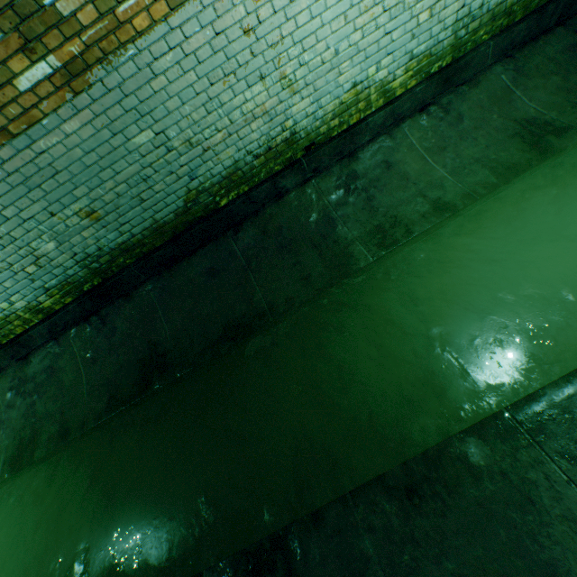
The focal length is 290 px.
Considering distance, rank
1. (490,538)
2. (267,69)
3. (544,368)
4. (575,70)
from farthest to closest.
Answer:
(575,70) > (267,69) > (544,368) > (490,538)

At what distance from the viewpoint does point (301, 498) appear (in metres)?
2.29

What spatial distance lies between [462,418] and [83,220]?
4029 millimetres

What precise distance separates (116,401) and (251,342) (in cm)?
172

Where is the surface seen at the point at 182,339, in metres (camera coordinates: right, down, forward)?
(-1.26, 0.61, 3.44)

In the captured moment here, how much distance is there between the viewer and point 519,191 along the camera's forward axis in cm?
300

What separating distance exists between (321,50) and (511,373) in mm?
3353

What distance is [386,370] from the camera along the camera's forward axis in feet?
8.40

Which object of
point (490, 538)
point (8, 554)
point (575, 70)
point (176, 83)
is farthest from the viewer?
point (575, 70)

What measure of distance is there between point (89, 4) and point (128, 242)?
2093mm

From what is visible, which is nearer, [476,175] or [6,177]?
[6,177]

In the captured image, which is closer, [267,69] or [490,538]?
[490,538]

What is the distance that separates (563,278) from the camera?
2.43 metres

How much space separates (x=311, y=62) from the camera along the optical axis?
2.87m

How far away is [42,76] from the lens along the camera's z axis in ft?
7.34

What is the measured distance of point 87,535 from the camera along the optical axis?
2777mm

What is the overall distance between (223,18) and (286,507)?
13.2 ft

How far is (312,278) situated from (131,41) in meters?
2.56

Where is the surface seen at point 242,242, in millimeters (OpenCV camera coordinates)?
(-583, -572, 3623)

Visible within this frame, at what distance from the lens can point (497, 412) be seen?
6.65 ft

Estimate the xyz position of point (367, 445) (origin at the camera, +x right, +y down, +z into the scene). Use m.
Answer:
(0.63, 1.26, 2.31)

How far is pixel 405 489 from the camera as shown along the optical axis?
1.98 m

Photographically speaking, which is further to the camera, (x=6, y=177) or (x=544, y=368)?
(x=6, y=177)
